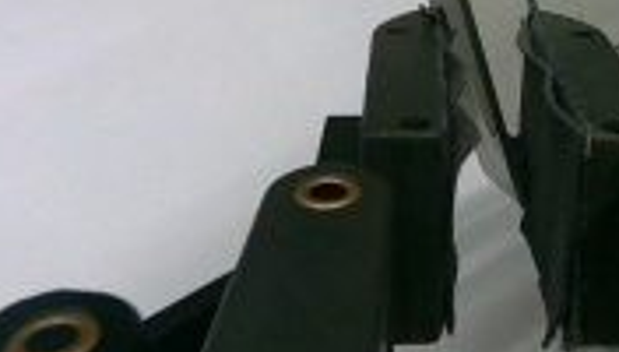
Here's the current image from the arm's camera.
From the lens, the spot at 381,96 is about 3 inches away.
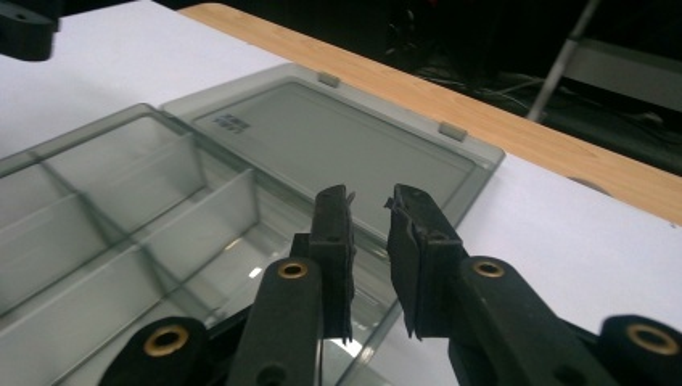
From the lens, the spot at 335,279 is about 3 inches away.
